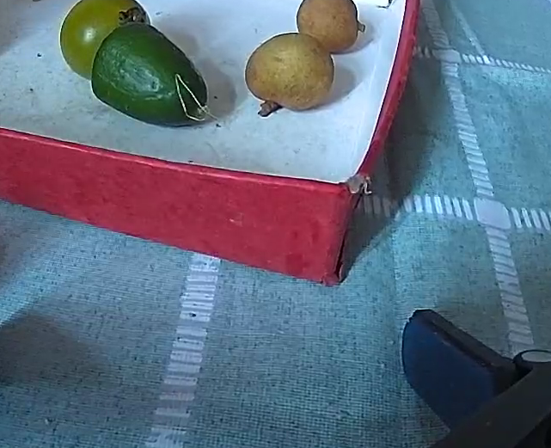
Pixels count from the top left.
**Quick check: how far is the surface at (x=153, y=359) from the surface at (x=431, y=289)?
1) 14.3 centimeters
2) 26.6 centimeters
3) 4.1 centimeters
4) 7.7 centimeters**
4

**Quick check: how far is the surface at (x=347, y=23) from the surface at (x=94, y=434)?
1) 66.4 centimeters
2) 34.9 centimeters
3) 9.6 centimeters
4) 18.3 centimeters**
4

**Quick check: how far is the surface at (x=5, y=297) from the surface at (x=456, y=1)?
1) 27.4 centimeters
2) 40.2 centimeters**
1

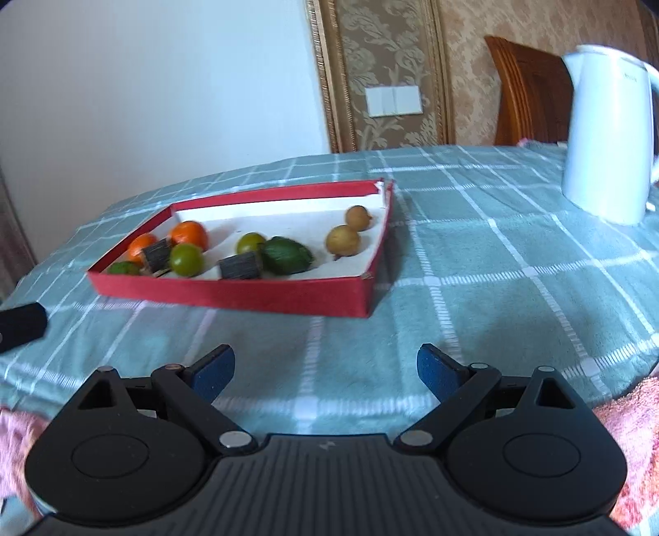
**Quick check: how far is the surface at (x=474, y=518) from the surface at (x=404, y=119)?
1) 300.2 centimeters
2) 94.8 centimeters
3) 139.2 centimeters
4) 204.4 centimeters**
2

**Quick check: how far is the surface at (x=514, y=193) from the surface at (x=66, y=282)?
1) 65.4 centimeters
2) 182.5 centimeters
3) 109.2 centimeters
4) 39.1 centimeters**
1

**Quick check: how far is the surface at (x=306, y=312) from the surface at (x=426, y=112)?
1) 588.9 centimeters
2) 309.6 centimeters
3) 85.5 centimeters
4) 162.7 centimeters**
3

